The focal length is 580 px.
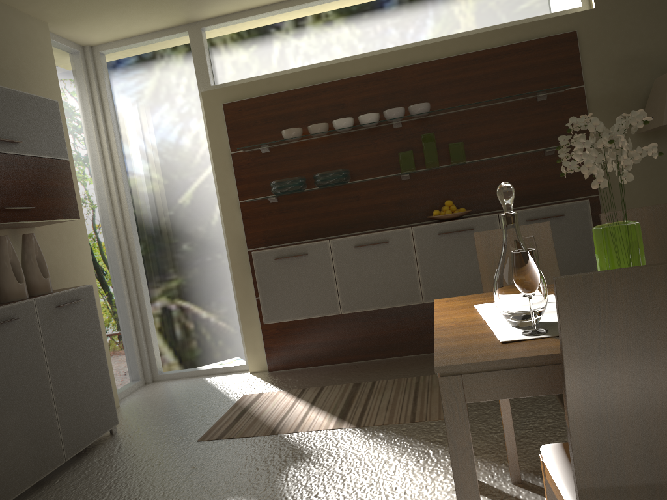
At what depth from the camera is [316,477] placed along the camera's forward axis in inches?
108

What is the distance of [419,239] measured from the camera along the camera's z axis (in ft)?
13.8

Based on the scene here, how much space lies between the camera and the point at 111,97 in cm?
505

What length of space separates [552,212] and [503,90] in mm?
1022

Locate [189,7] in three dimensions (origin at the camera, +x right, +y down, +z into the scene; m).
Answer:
(-1.12, -1.90, 4.52)

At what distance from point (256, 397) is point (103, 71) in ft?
10.2

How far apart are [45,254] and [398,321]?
8.67ft

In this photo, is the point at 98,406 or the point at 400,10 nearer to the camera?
the point at 98,406

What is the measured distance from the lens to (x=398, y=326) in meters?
4.63

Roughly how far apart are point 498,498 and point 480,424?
2.53 ft

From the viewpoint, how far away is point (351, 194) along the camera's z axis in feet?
15.1

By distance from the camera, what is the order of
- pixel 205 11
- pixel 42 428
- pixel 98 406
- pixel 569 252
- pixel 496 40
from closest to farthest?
pixel 42 428 → pixel 98 406 → pixel 569 252 → pixel 496 40 → pixel 205 11

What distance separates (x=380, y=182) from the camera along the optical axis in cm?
455

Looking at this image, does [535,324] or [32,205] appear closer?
[535,324]

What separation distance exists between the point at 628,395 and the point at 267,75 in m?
4.16

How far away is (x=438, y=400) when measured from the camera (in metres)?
3.51

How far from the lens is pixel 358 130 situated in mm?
4517

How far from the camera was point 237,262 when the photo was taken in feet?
15.9

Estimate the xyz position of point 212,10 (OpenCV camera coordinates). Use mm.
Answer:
(-971, -1929, 4643)

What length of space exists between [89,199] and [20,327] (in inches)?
72.4

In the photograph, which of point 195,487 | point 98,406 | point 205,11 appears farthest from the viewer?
point 205,11

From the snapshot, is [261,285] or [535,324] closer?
[535,324]

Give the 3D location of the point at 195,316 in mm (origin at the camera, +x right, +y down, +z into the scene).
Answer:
(-1219, 588, 5089)
